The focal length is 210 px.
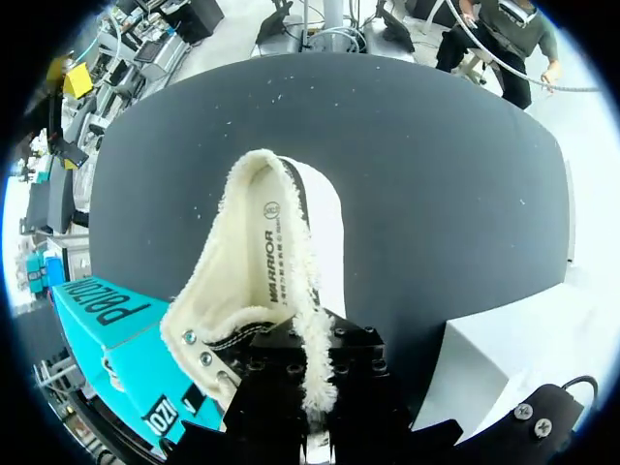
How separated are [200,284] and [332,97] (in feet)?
0.816

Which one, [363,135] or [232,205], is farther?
[363,135]

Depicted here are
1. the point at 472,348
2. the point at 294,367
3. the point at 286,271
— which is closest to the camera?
the point at 294,367

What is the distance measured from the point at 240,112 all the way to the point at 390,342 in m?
0.362

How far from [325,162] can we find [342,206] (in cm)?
5.4

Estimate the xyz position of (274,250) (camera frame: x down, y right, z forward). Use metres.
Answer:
(0.008, -0.026, 0.128)

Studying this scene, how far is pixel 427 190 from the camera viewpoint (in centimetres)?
21.1

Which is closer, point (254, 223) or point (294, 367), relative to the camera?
point (294, 367)

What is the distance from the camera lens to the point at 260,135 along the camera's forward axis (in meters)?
0.225

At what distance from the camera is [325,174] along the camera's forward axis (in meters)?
0.221

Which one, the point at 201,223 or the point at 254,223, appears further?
the point at 201,223

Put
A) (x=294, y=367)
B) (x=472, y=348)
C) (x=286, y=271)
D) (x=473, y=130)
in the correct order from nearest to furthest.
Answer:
1. (x=294, y=367)
2. (x=286, y=271)
3. (x=472, y=348)
4. (x=473, y=130)

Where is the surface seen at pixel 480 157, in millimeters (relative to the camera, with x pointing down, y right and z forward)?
(-112, 229, 199)

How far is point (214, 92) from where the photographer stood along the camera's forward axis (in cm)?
22.9

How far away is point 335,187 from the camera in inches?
8.72

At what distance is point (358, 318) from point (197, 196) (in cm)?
25.9

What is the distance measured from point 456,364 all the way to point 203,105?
1.663ft

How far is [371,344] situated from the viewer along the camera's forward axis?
0.076 metres

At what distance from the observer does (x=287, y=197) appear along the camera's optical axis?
0.391 feet

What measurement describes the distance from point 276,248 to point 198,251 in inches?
6.86

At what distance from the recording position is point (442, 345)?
0.720 feet

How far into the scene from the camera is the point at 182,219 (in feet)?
0.791

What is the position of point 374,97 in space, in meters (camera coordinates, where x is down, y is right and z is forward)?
(-0.180, 0.075, 0.209)
